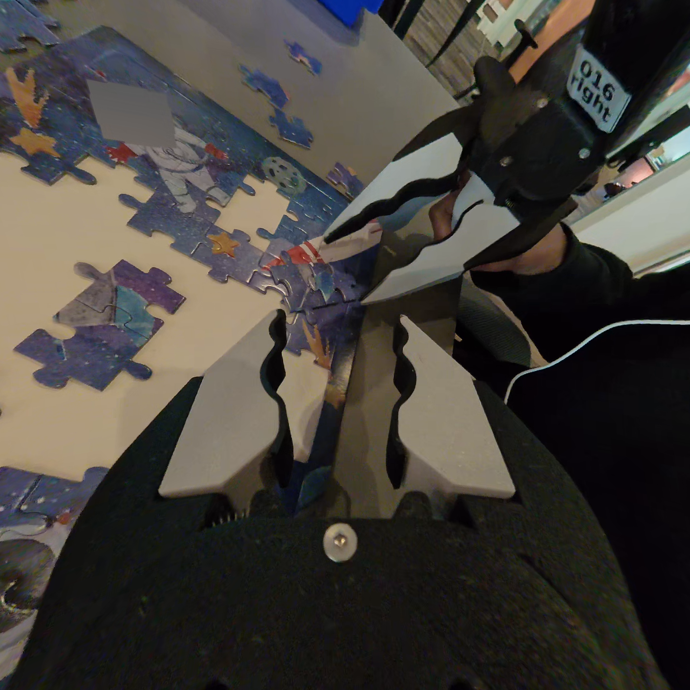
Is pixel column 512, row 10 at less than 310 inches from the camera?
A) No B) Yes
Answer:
B
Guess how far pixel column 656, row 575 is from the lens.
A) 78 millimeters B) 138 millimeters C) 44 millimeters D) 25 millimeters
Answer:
B
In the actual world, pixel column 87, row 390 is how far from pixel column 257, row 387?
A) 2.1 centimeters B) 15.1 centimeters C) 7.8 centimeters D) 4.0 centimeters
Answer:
C
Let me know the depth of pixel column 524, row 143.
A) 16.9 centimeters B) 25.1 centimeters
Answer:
A
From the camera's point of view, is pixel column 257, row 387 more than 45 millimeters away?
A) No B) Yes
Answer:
B
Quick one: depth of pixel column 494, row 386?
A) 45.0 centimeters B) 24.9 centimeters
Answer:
B
